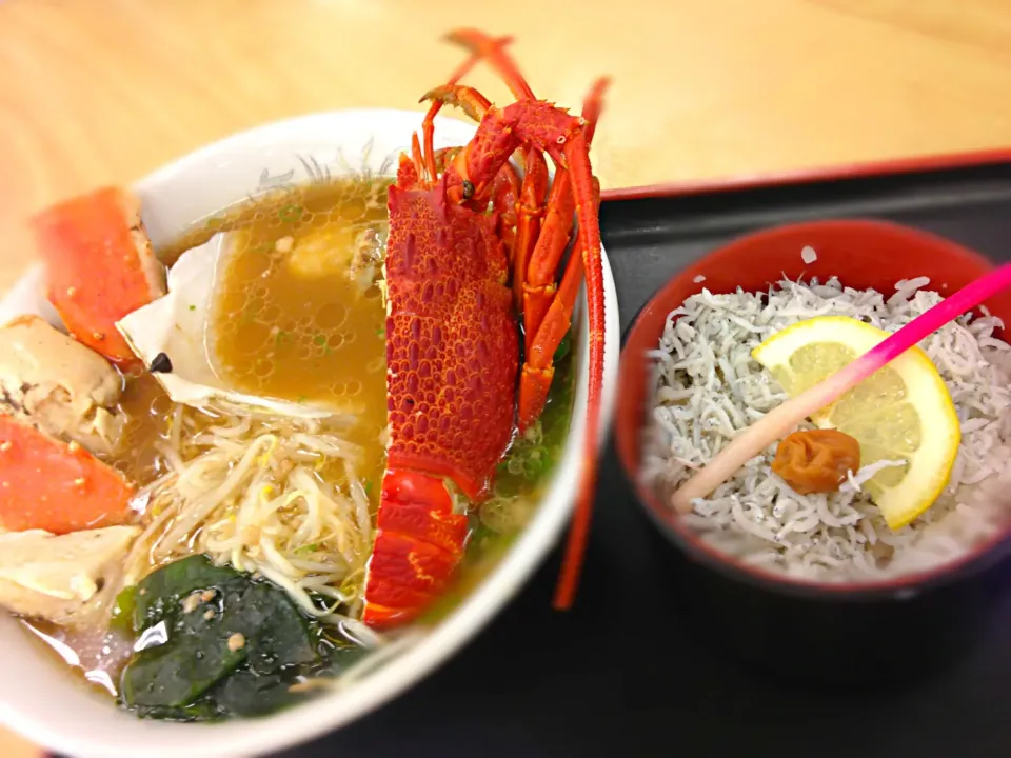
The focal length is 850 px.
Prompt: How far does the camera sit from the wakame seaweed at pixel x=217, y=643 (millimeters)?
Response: 242 mm.

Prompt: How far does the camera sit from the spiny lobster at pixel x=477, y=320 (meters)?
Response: 0.262 m.

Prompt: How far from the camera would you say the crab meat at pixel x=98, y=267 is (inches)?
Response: 11.9 in.

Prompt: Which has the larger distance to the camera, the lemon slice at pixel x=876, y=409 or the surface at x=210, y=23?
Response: The surface at x=210, y=23.

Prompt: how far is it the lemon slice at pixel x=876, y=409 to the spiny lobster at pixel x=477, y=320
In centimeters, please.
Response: 11.8 cm.

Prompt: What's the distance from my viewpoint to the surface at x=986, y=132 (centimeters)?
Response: 32.0 cm.

